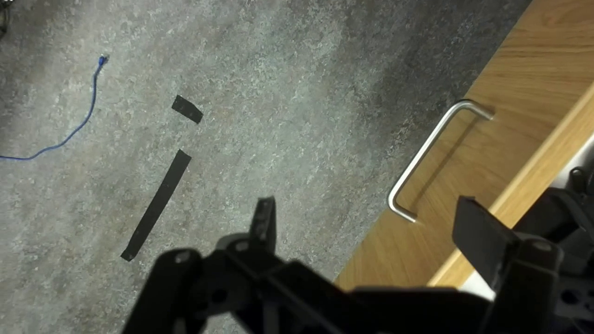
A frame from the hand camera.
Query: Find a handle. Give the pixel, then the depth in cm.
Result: (422, 152), 27.1 cm
